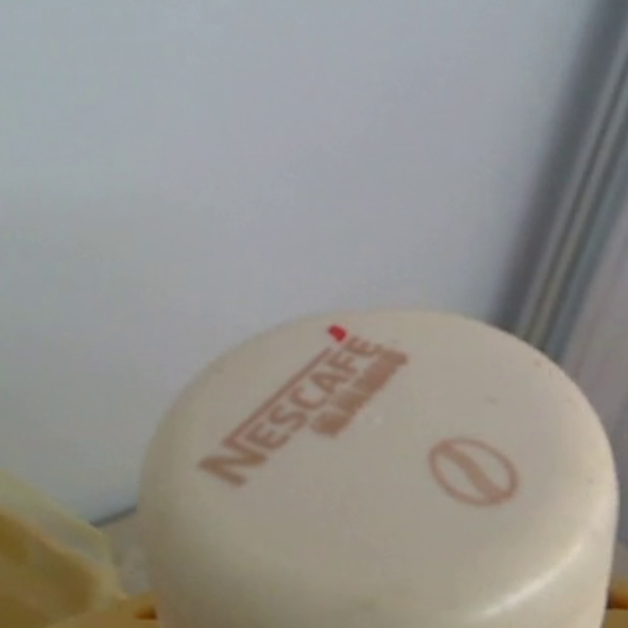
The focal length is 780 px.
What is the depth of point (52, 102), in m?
0.495
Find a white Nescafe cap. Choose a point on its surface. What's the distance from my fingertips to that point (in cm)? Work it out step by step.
Where the fingertips would meet: at (389, 601), depth ~ 9.4 cm
White Nescafe cap: at (379, 504), depth ~ 5.0 cm
Forward = object depth - fingertip depth = 5.0 - 9.4 = -4.4 cm
Right of the fingertips ~ -0.1 cm
Down from the fingertips ~ -2.2 cm
Distance = sqrt(forward**2 + right**2 + down**2) = sqrt((-4.4)**2 + (-0.1)**2 + (-2.2)**2) = 4.9 cm
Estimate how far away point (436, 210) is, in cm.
80.7
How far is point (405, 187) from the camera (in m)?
0.755
